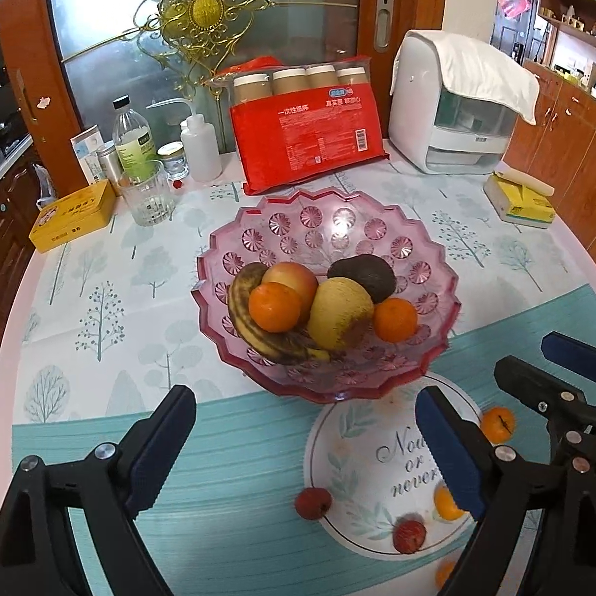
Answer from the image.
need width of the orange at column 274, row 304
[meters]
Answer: 0.045
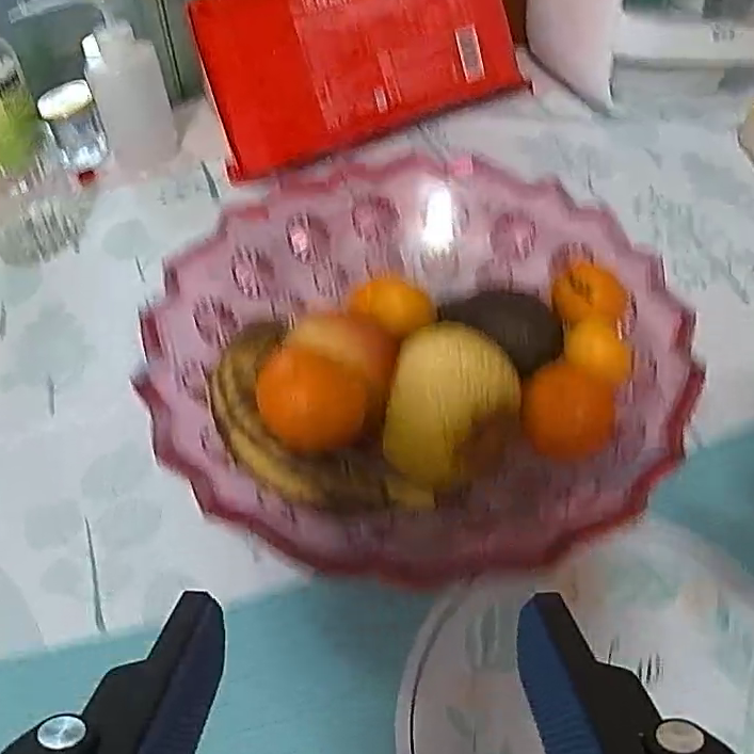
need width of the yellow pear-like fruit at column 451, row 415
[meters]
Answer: 0.059
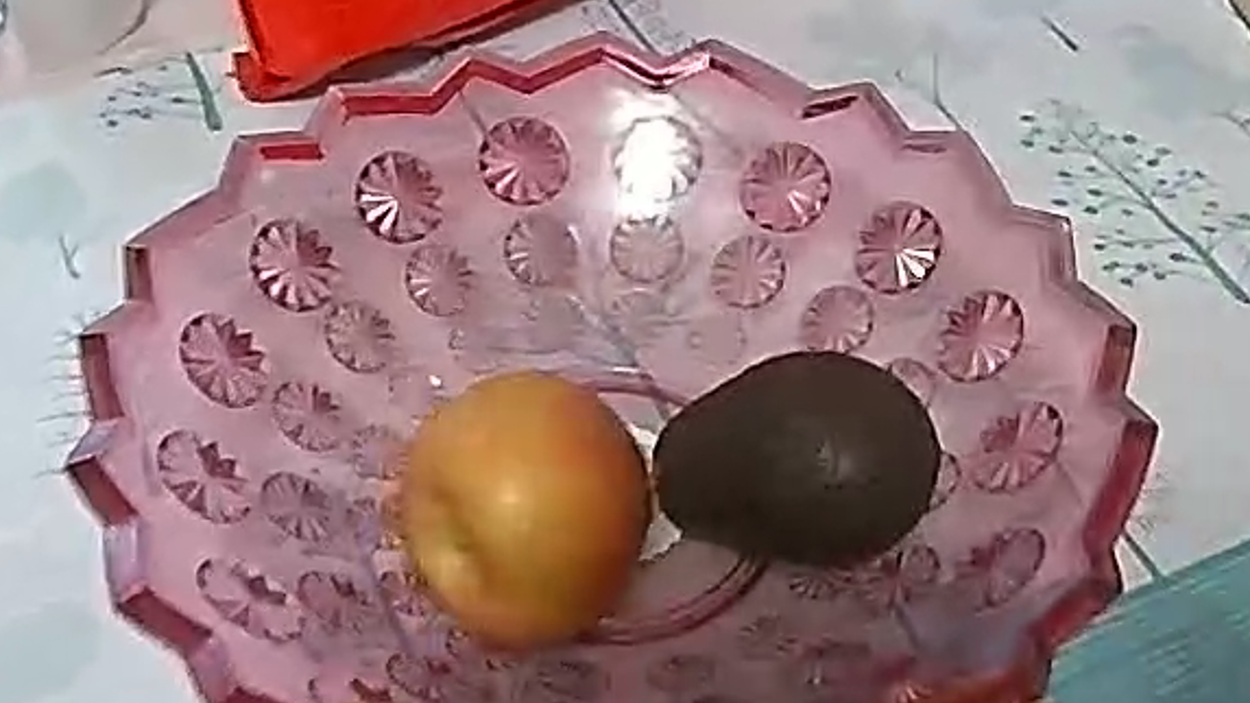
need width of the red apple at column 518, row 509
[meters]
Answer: 0.065
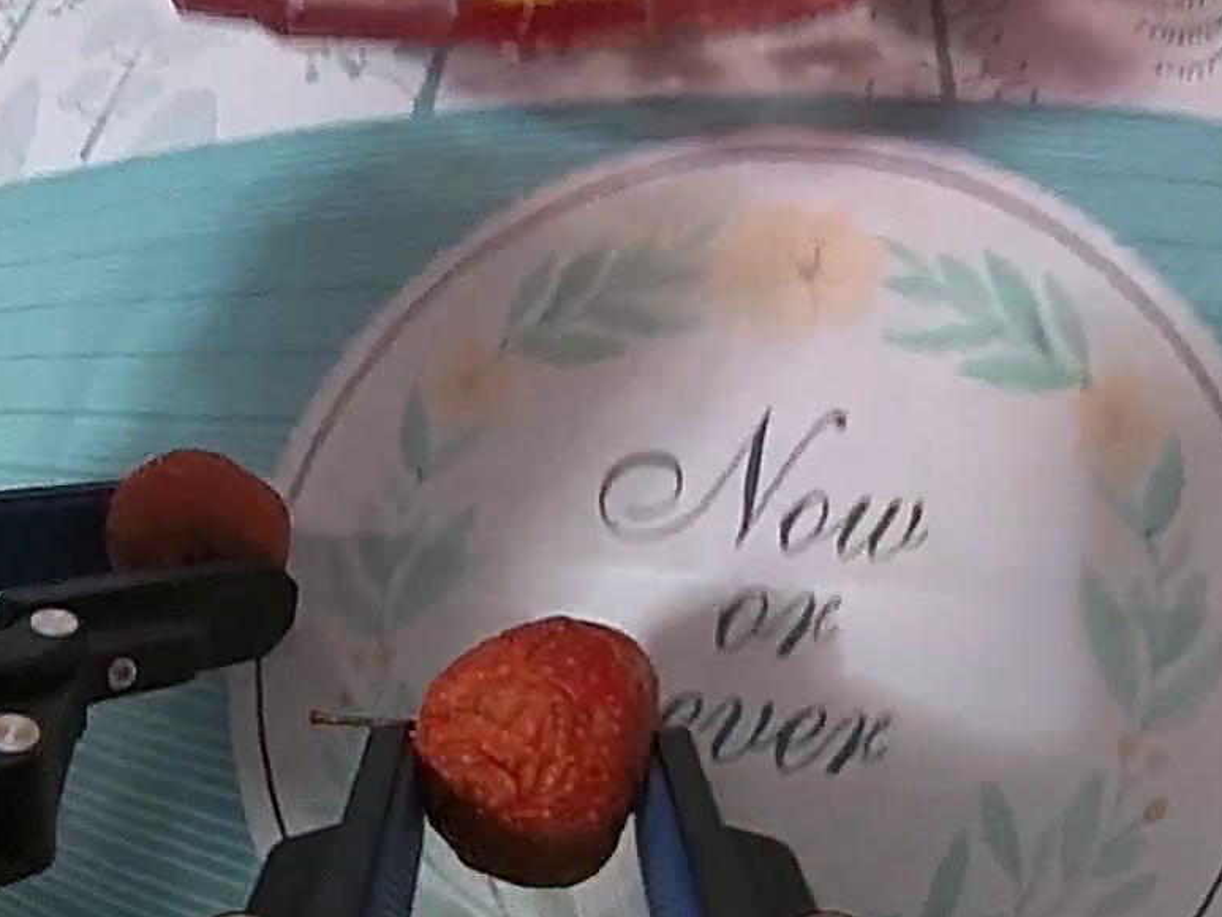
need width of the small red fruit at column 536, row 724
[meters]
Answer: 0.027
